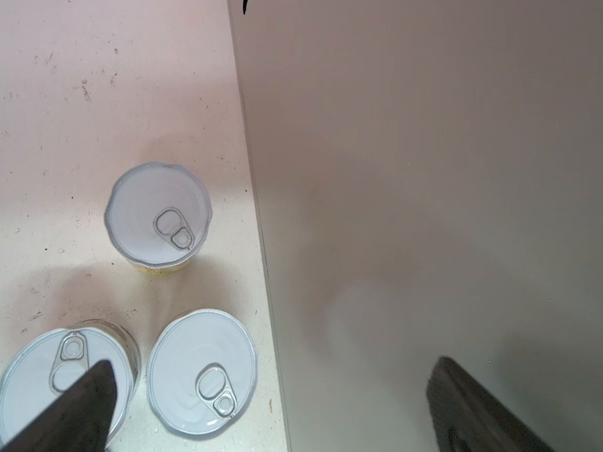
The can at (x=160, y=203) — depth? -> Approximately 9.7 inches.
More than 1 inch wide: is that true of the can at (x=160, y=203)? (Y/N) -> Y
